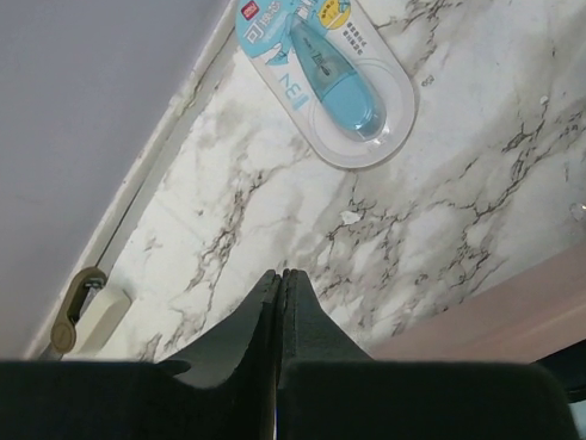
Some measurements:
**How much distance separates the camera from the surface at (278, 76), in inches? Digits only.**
12

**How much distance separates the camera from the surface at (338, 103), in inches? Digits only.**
11

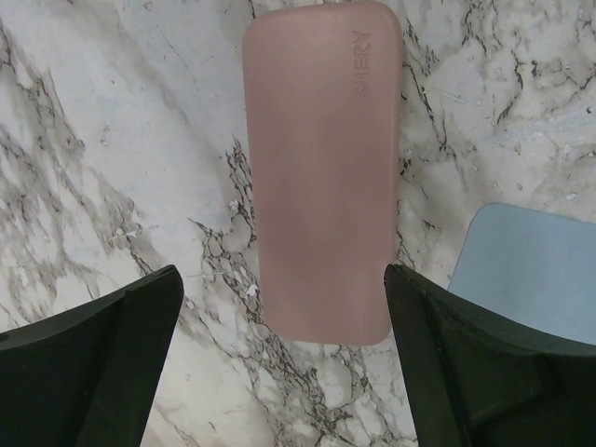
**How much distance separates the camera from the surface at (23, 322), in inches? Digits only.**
11

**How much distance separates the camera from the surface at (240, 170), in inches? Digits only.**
8

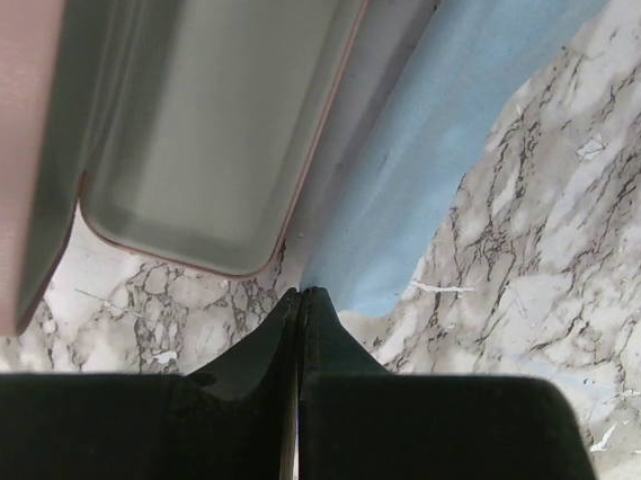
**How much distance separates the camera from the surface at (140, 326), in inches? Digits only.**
7

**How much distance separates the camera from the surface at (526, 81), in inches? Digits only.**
6

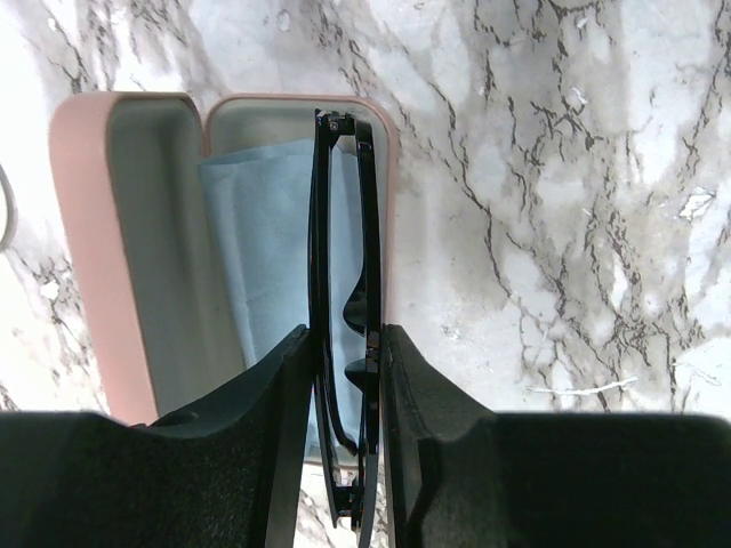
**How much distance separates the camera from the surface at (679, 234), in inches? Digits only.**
6

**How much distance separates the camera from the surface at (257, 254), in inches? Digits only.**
7

